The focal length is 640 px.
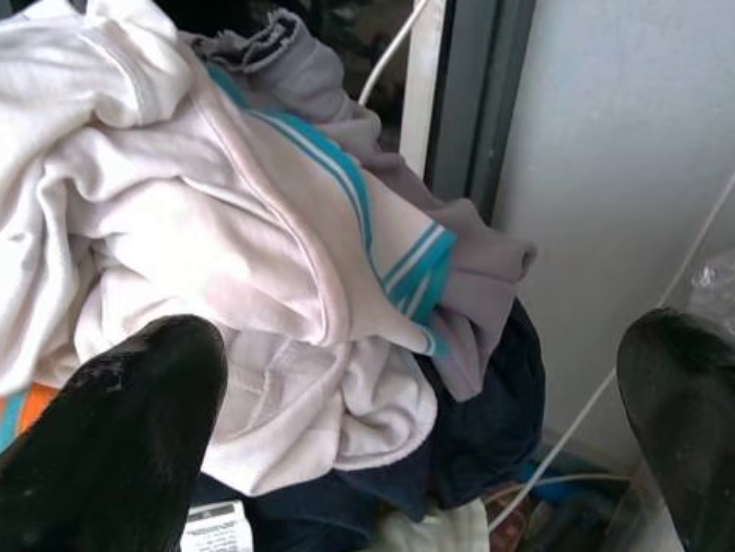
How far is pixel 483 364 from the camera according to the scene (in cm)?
30.7

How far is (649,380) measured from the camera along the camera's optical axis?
0.301ft

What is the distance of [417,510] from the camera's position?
290 mm

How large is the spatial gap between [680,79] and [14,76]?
2.242ft

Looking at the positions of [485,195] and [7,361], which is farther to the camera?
[485,195]

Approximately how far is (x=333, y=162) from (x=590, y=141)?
0.591 metres

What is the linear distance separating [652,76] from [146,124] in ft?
2.128

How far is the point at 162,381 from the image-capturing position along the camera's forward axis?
0.079 m

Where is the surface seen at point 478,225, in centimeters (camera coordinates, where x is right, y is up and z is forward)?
(6.5, 2.9, 37.0)

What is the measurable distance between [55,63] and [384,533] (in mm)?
239

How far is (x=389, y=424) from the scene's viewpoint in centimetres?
26.2

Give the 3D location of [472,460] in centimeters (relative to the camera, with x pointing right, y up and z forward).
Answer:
(5.7, -10.0, 33.7)

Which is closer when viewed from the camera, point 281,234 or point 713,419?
point 713,419

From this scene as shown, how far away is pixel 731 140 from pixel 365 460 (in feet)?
2.083

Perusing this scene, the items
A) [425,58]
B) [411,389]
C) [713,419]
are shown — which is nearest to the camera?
[713,419]

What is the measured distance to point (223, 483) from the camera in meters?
0.252

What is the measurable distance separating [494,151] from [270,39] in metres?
0.532

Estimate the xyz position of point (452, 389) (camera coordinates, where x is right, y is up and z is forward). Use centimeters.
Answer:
(4.1, -5.5, 30.3)

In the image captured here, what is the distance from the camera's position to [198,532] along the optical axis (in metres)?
0.255

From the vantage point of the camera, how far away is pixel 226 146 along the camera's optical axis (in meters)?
0.226

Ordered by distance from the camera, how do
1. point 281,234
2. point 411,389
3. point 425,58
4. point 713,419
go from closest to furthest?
point 713,419, point 281,234, point 411,389, point 425,58

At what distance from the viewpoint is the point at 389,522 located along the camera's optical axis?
0.301 metres

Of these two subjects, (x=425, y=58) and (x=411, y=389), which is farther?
(x=425, y=58)
